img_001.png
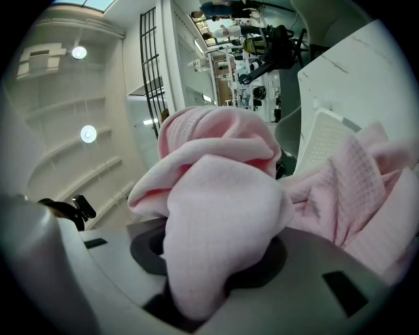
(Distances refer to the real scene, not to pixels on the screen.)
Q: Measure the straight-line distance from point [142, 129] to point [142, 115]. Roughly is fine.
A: The vector from point [142, 129] to point [142, 115] has a length of 0.7 meters.
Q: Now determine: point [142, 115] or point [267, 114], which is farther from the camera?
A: As for point [142, 115] and point [267, 114], the farther away is point [142, 115].
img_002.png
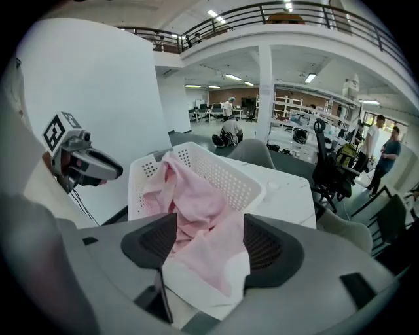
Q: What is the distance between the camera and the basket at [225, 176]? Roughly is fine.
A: The depth of the basket at [225, 176] is 0.3 meters.
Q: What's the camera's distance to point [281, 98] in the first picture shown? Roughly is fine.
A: Relative to the camera, point [281, 98] in the first picture shown sits at a depth of 1.8 meters.
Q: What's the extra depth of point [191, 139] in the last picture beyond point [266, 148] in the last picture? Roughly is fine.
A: The distance from the camera to point [191, 139] in the last picture exceeds that to point [266, 148] in the last picture by 2.8 meters.
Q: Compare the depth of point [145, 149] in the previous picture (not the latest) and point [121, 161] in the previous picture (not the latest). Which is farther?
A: Between point [145, 149] in the previous picture (not the latest) and point [121, 161] in the previous picture (not the latest), the more distant from the lens is point [145, 149] in the previous picture (not the latest).
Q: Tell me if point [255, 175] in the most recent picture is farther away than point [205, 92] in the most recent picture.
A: no
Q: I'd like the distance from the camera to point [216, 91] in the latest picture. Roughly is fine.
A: Point [216, 91] in the latest picture appears at a camera distance of 5.9 meters.
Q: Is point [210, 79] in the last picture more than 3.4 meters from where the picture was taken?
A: yes
